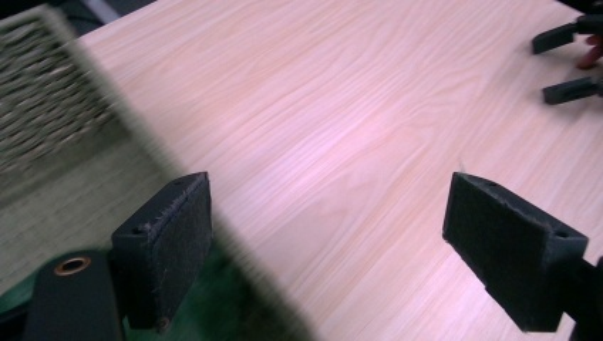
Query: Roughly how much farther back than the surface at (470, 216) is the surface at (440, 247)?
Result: 178 mm
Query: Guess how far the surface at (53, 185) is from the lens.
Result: 273 mm
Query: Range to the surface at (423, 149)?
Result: 310 mm
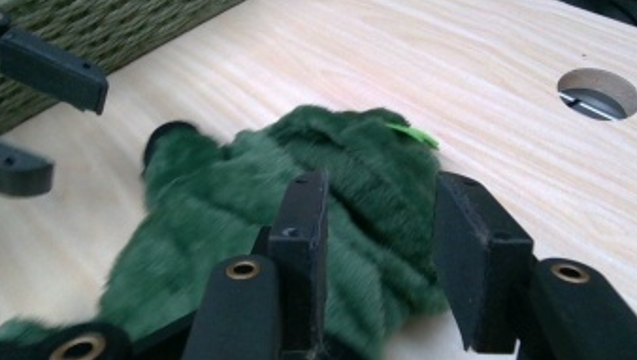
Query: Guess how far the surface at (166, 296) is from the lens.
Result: 169 mm
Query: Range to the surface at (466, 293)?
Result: 80 mm
